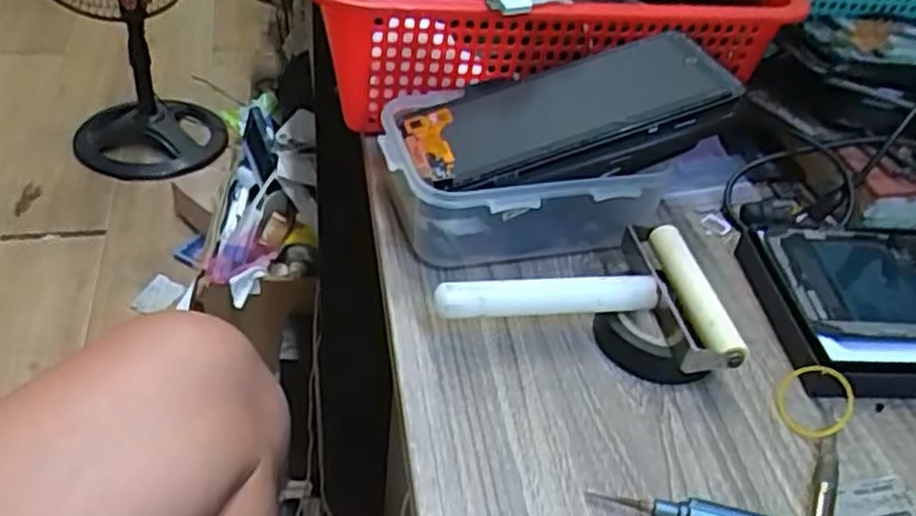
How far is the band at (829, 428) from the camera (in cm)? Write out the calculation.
Edge pixels: (774, 403), (855, 403)
True size parallel to the image plane ≈ 3.4 cm
Apparent size = 855 − 774 = 81 px
Focal length ≈ 770 px
Depth = focal length × true size / apparent size = 770 × 3.4 / 81 = 32.3 cm
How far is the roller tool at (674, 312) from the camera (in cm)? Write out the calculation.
Edge pixels: (441, 282), (748, 354)
True size parallel to the image plane ≈ 14.1 cm
Apparent size = √((748 − 441)² + (354 − 282)²) = 315 px
Depth = focal length × true size / apparent size = 770 × 14.1 / 315 = 34.5 cm
